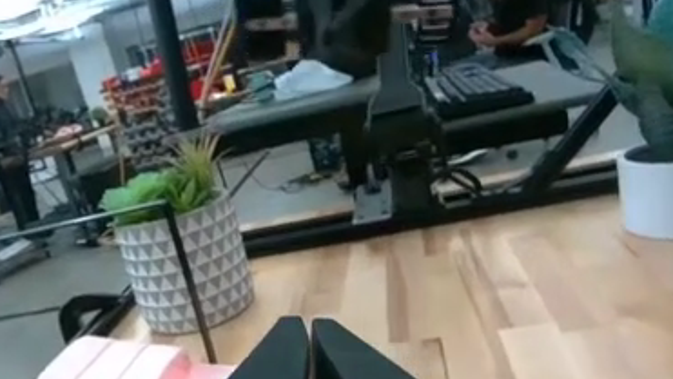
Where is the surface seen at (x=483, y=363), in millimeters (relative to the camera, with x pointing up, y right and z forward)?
(-113, 94, 386)

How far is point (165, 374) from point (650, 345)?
28.7 cm

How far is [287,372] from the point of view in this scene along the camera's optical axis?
7.9 centimetres

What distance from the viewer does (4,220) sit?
3.991m

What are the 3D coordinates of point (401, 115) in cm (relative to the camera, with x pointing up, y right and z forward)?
(8.3, 7.1, 69.3)

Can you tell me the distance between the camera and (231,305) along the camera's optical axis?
0.570 m

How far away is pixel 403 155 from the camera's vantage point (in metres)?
0.704

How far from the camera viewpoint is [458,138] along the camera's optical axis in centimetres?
92.1

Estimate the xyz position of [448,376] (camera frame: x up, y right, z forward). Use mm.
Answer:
(-120, 71, 382)

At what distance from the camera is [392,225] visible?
2.145 feet

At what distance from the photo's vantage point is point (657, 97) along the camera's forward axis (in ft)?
1.855

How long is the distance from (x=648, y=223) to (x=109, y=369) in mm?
446

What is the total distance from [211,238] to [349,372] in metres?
0.518

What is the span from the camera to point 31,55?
13.906 feet

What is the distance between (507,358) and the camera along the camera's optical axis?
0.388 m
